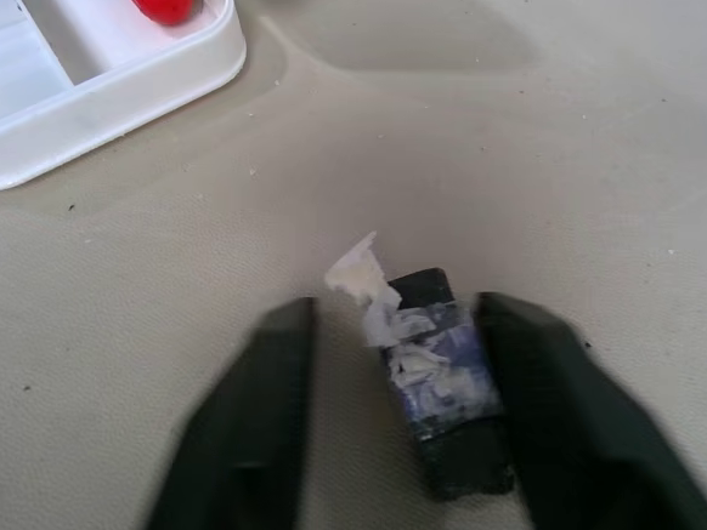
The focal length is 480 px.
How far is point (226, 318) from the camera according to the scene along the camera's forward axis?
0.322ft

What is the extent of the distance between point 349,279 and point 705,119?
0.109 meters

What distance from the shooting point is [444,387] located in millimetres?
79

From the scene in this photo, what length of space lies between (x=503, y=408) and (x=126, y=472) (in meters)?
0.066

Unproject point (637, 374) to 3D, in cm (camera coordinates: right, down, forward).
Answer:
(5.7, 2.2, 9.5)

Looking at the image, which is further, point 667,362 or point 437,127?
point 437,127

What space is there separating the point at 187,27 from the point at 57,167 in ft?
0.173

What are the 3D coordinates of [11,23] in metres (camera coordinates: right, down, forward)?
(-0.093, -0.066, 0.131)

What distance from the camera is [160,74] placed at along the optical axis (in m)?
0.109

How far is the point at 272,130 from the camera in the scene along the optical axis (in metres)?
0.122

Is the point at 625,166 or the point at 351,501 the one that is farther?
the point at 625,166

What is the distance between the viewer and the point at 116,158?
116 mm

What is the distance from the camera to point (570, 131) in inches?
4.80

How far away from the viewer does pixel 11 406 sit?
89mm

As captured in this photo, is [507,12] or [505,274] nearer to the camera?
[505,274]

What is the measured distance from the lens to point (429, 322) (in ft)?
0.272

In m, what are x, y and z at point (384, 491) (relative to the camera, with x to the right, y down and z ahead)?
(0.005, 0.040, 0.084)

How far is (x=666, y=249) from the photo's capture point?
0.354 ft

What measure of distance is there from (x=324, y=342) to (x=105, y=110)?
0.232 ft

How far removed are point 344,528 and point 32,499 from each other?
0.054m
